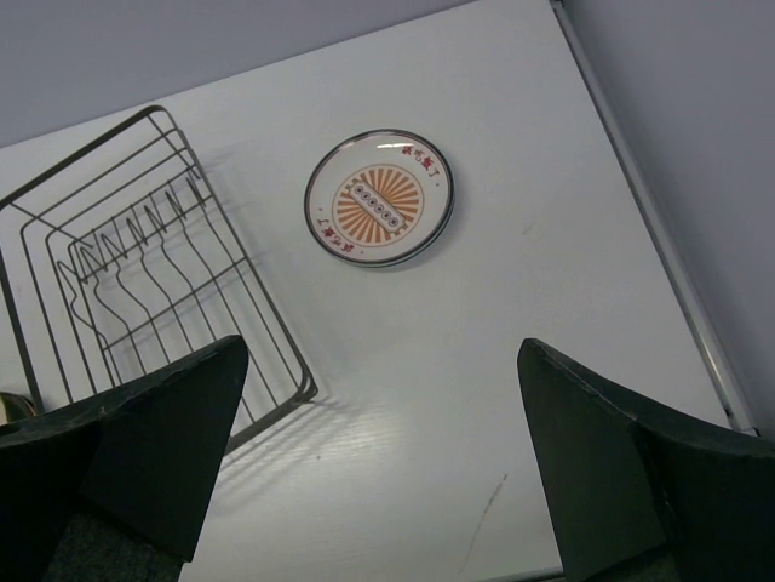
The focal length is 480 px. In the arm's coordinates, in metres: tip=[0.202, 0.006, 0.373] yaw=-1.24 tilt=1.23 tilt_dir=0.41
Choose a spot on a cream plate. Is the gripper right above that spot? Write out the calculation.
Cream plate: at (380, 197)
Going straight down, the gripper lands at: (468, 427)
Error right in the picture ≈ -0.090 m
Error up in the picture ≈ 0.264 m
Picture right, in the arm's axes = (cos(yaw), sin(yaw)) = (cos(-1.24), sin(-1.24)) = (0.325, -0.946)
Picture up, in the arm's axes = (-sin(yaw), cos(yaw)) = (0.946, 0.325)
Move = error right × picture right + error up × picture up = -0.090 × (0.325, -0.946) + 0.264 × (0.946, 0.325) = (0.220, 0.171) m
Goal = tip + move = (0.202, 0.006) + (0.220, 0.171) = (0.422, 0.177) m
Distance to move = √(0.220² + 0.171²) = 0.279 m
Lined up (within 0.02 m)? 0.279 ≥ 0.02, so no
